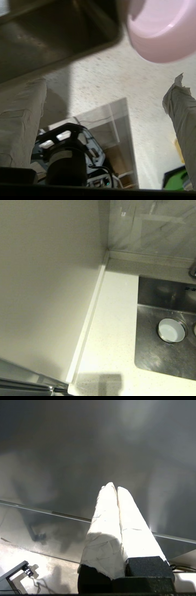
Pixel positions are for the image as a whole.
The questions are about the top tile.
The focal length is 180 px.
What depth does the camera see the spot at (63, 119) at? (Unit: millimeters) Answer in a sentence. It's about 289 millimeters away.
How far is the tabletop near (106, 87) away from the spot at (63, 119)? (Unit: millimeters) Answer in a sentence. My estimate is 90 millimeters.
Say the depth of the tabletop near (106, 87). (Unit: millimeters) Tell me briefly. Looks like 270 millimeters.
